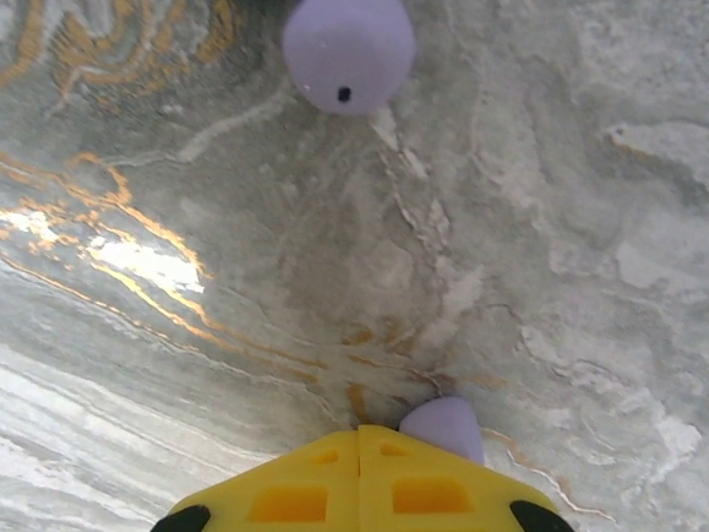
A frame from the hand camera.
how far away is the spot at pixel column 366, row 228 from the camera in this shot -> 7.6 centimetres.
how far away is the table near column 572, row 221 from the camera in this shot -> 7.7 centimetres.
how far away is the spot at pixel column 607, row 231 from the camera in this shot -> 7.8 centimetres.
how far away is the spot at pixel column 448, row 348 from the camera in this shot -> 8.7 centimetres.
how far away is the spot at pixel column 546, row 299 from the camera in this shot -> 8.3 centimetres.
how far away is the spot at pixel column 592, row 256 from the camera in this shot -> 8.0 centimetres.
